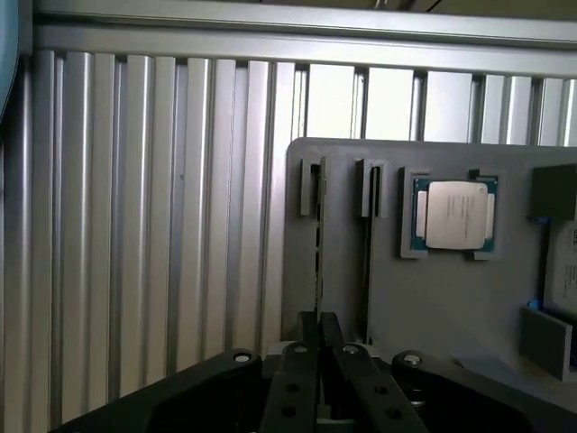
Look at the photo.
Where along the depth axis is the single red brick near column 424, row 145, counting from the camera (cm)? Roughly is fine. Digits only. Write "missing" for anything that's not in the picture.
missing
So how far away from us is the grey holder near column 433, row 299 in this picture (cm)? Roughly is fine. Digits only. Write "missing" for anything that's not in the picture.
24
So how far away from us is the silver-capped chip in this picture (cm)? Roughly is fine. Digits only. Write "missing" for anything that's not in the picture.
22
